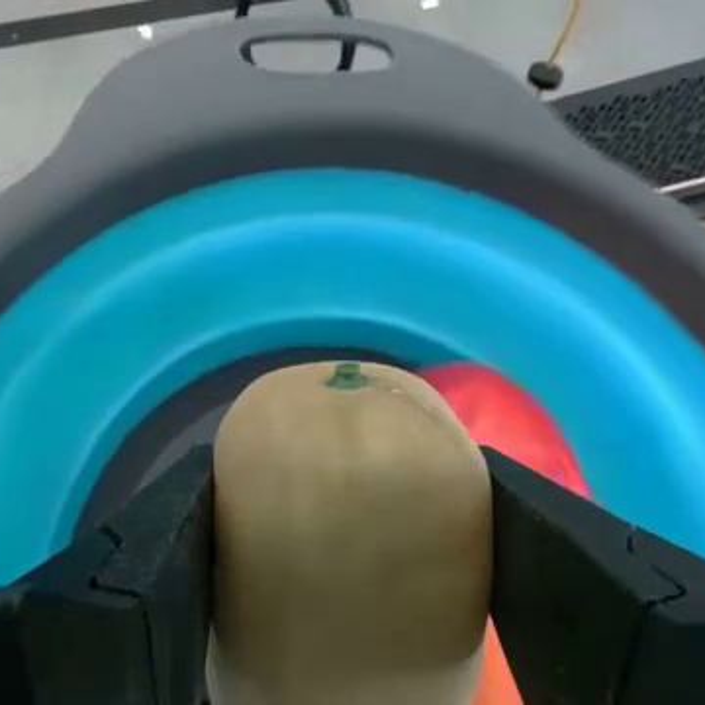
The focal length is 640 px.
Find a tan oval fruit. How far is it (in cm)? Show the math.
Location: (345, 498)
Edge pixels: (217, 531), (491, 540)
Apparent size = sqrt((491 - 217)**2 + (540 - 531)**2) = 274 px
Real size ~ 3.9 cm
Depth = focal length * real size / apparent size = 640 * 3.9 / 274 = 9.1 cm
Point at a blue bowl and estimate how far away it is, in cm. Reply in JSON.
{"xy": [47, 451], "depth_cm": 13.1}
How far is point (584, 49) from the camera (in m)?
1.63
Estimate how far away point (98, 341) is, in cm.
13.4
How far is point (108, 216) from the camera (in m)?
0.12
